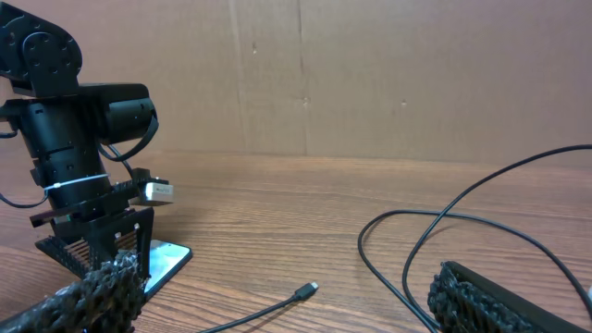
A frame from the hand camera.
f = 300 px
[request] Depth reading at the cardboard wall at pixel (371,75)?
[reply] The z-distance from the camera to the cardboard wall at pixel (371,75) is 22 inches.
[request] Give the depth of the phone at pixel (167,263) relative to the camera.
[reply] The camera sees the phone at pixel (167,263) at a depth of 14 inches.
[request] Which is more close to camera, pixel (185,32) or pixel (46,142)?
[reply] In the comparison between pixel (185,32) and pixel (46,142), the closer to the camera is pixel (46,142).
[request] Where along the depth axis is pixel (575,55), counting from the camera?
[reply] The depth of pixel (575,55) is 18 inches.
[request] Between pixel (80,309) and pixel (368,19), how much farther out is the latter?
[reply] Subtracting the depth of pixel (80,309) from that of pixel (368,19) gives 18 inches.
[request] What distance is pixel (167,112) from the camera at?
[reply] In camera coordinates, pixel (167,112) has a depth of 28 inches.
